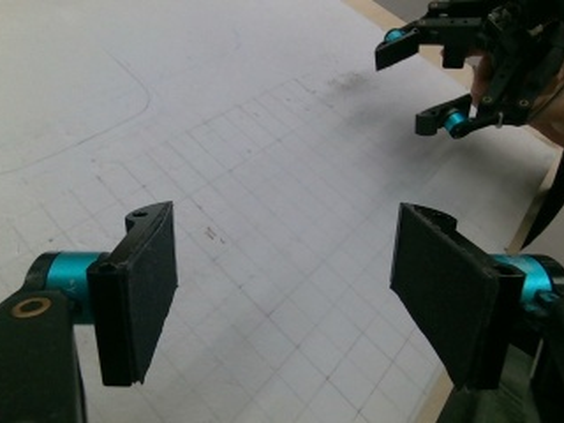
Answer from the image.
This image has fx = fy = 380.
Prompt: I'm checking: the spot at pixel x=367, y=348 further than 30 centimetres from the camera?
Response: no

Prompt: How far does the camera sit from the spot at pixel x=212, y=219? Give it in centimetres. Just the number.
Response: 25.5

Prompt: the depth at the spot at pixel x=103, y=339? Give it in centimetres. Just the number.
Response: 6.9

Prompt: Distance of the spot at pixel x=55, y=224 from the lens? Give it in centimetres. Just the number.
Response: 21.7

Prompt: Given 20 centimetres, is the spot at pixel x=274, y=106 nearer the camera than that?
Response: no

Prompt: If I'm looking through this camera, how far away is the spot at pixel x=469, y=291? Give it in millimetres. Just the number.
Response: 76

